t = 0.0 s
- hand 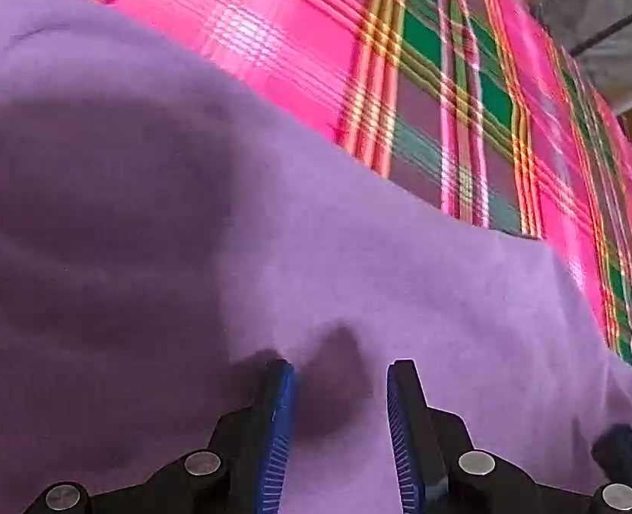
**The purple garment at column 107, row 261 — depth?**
10.7cm

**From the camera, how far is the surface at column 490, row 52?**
34.2cm

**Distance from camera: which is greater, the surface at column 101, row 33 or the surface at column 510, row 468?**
the surface at column 101, row 33

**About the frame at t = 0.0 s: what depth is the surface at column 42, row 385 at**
9.1cm

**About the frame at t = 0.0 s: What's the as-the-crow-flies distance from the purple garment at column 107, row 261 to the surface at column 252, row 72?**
11.0cm

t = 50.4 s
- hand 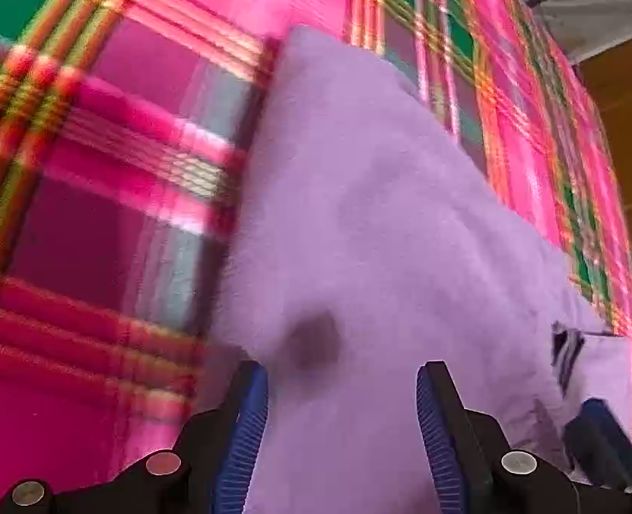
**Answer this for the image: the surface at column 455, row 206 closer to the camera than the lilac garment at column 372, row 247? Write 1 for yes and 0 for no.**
0

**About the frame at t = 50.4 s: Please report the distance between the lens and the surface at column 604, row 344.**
33.7cm

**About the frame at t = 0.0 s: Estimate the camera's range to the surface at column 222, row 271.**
12.6cm

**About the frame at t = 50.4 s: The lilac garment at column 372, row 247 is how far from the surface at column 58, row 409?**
12.4cm

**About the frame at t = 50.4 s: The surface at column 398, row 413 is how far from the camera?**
17.1cm

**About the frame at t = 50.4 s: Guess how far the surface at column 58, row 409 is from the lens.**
11.6cm

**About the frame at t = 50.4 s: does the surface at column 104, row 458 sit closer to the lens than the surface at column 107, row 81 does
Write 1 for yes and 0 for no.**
1

